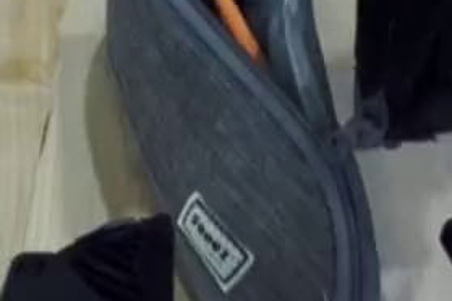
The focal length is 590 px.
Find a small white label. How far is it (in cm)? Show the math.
Position in the image: (226, 258)
Edge pixels: (181, 210), (242, 277)
Size in pixels = √((242 - 181)² + (277 - 210)²) = 91 px
Actual size ≈ 3.8 cm
Distance = focal length × actual size / size in pixels = 590 × 3.8 / 91 = 24.6 cm
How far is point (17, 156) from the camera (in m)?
0.300
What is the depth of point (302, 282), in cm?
21.3
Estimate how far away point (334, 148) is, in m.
0.201
